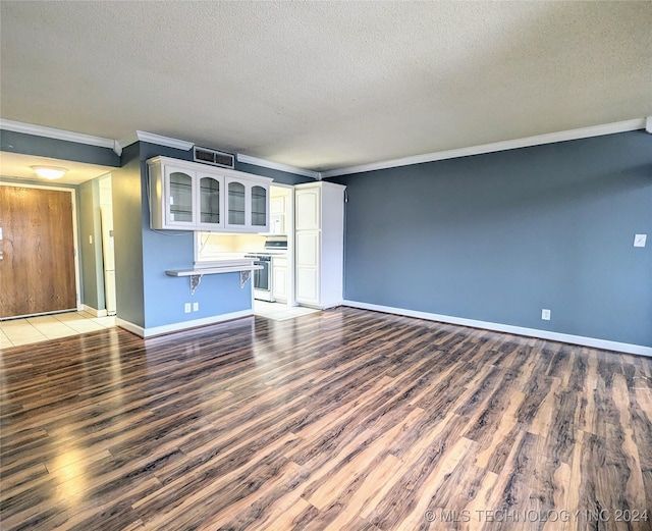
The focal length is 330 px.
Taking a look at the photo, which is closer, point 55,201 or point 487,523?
point 487,523

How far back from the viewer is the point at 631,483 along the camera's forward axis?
1.70 meters

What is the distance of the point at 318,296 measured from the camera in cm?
560

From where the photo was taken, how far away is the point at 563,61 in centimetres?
224

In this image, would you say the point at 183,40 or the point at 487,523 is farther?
the point at 183,40

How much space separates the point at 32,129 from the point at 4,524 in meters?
3.70

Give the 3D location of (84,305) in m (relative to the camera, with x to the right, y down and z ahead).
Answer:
(-4.03, 0.66, 5.50)

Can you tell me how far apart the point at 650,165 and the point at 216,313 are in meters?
5.33

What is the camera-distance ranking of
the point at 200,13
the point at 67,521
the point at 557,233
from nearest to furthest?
1. the point at 67,521
2. the point at 200,13
3. the point at 557,233

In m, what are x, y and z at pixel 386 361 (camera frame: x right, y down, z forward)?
(0.61, 0.97, 3.32)

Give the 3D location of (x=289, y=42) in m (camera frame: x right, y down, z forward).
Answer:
(-0.22, -1.37, 2.03)

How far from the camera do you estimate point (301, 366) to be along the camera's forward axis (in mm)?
3158

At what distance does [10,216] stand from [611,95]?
7384 millimetres

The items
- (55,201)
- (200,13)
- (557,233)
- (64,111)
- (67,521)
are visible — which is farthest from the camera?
(55,201)

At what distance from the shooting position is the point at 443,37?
6.49 feet

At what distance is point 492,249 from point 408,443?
3188 millimetres

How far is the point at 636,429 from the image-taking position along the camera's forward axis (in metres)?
2.18

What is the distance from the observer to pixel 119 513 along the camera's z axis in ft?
4.80

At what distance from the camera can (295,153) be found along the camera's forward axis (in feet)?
15.3

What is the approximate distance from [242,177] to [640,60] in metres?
3.98

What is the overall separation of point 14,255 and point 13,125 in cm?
246

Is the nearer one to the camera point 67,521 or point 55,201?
point 67,521

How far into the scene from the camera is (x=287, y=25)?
188cm
